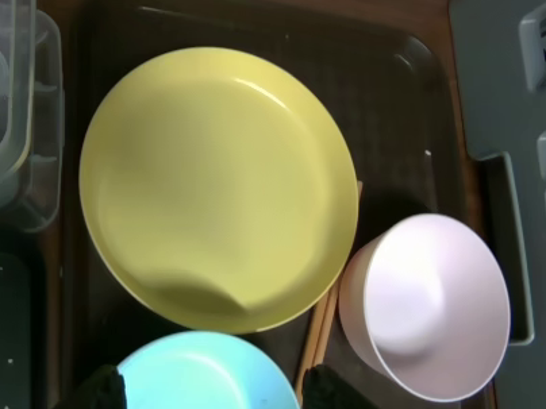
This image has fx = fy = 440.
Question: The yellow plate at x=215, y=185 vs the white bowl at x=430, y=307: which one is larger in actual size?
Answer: The yellow plate

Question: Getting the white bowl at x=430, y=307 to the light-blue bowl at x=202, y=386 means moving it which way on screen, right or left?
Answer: Left

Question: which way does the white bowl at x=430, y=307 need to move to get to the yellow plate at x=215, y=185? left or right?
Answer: Left

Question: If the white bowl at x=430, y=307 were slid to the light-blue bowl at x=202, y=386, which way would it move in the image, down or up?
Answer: Down

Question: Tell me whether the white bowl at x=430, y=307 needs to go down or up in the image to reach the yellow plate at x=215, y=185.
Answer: Up

